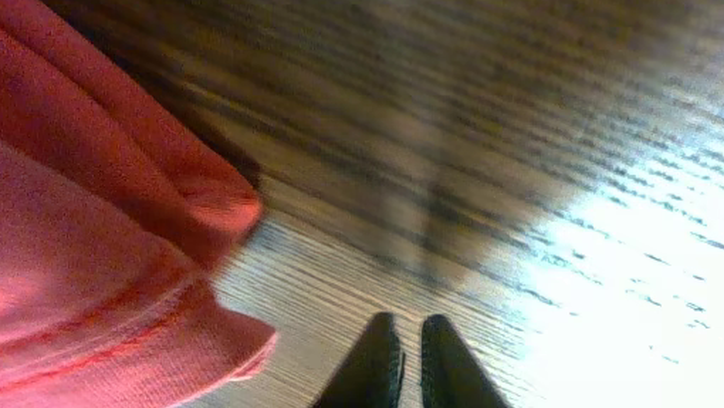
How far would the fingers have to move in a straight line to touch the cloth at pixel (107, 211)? 67mm
